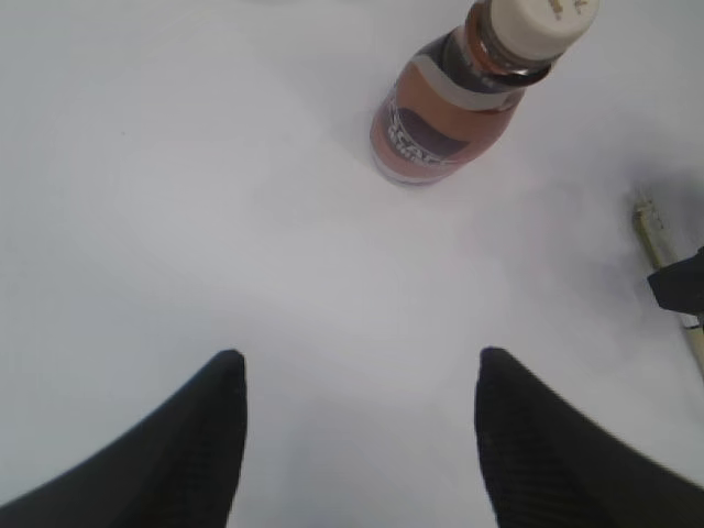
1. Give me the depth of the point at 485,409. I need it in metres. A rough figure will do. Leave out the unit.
0.11
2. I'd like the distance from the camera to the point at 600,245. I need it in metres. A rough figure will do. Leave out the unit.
0.34
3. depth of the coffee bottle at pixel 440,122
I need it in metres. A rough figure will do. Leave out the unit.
0.23
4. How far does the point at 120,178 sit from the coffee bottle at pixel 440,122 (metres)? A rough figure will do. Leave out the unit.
0.17
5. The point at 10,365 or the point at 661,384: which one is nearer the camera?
point at 10,365
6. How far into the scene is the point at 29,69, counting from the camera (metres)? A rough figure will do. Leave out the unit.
0.29
